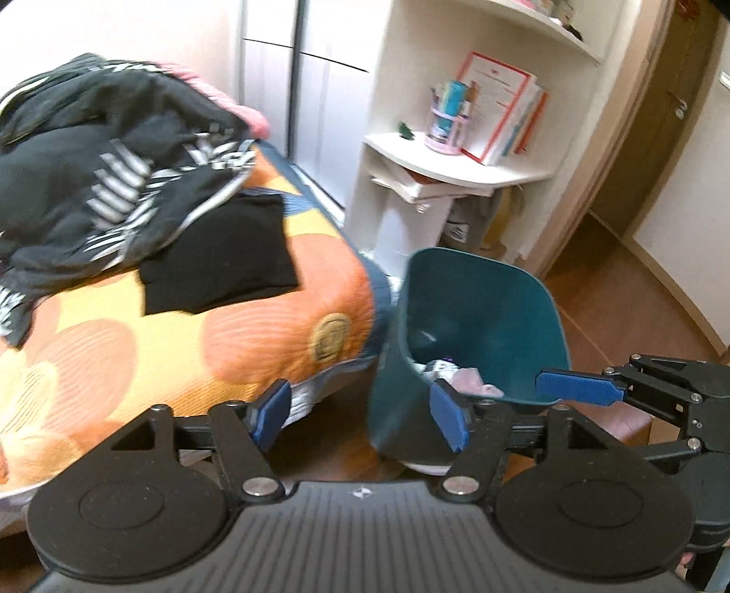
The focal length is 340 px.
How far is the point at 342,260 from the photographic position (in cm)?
50.0

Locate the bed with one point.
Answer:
(183,346)

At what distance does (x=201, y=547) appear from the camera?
4.1 cm

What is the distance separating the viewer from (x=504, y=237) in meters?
1.142

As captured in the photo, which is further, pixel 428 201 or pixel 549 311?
pixel 428 201

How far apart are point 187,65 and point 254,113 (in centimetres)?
93.9

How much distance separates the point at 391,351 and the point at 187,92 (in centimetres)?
50.4

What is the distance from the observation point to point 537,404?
1.029 ft

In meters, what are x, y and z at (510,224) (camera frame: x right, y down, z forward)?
(0.517, -0.279, 1.096)

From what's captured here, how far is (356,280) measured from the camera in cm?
48.8

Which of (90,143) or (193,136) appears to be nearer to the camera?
(90,143)

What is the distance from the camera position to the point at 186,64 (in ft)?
3.736

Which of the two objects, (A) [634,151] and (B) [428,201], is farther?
(A) [634,151]

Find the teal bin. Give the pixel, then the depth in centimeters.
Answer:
(475, 315), 54.7 centimeters

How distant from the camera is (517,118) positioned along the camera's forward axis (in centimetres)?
69.7

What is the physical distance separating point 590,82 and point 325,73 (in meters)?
0.786

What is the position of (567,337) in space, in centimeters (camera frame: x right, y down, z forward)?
(71.5, 11.4, 103.4)

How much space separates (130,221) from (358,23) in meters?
0.738

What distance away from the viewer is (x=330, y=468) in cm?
67.3
